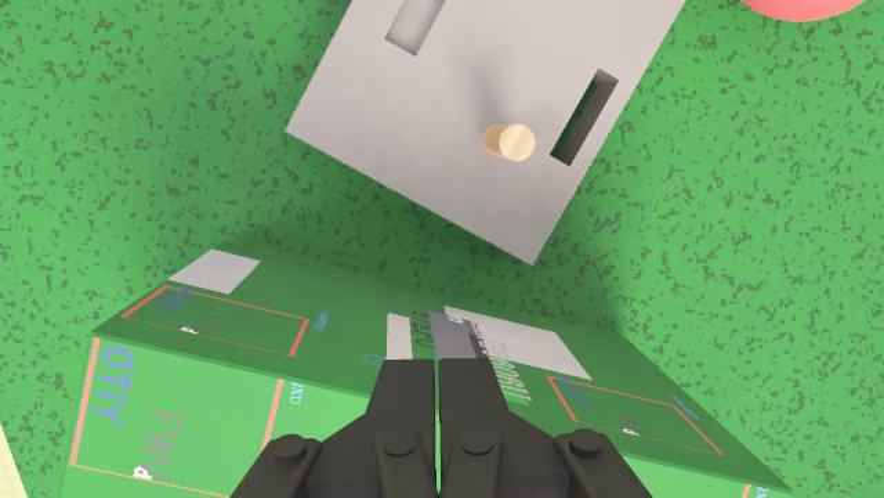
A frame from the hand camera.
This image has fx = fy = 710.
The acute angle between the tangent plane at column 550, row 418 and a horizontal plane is 90°.
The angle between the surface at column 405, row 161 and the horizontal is 0°.
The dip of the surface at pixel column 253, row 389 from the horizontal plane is 0°.
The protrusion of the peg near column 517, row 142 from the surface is 0.05 metres.
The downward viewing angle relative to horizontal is 80°.
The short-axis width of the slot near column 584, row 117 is 0.01 metres.
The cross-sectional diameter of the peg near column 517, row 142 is 0.01 metres.
